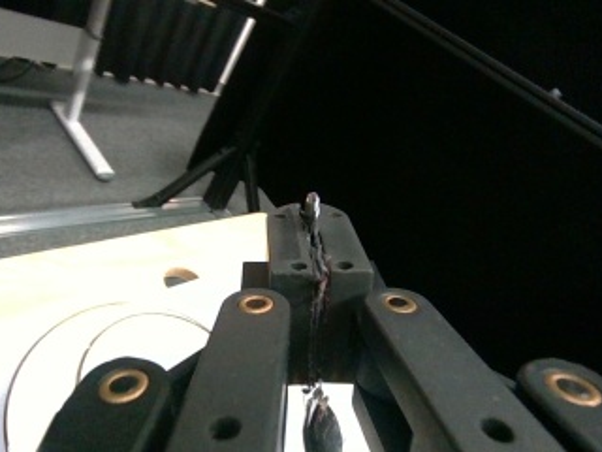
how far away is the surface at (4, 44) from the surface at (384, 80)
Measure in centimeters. Approx. 129.1 centimeters
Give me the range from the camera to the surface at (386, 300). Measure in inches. Approx. 3.0 inches
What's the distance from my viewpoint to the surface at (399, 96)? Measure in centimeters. Approx. 123.7 centimeters
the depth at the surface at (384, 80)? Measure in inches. Approx. 49.5 inches
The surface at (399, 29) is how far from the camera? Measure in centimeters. Approx. 120.8 centimeters
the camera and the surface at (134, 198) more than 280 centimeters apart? Nope
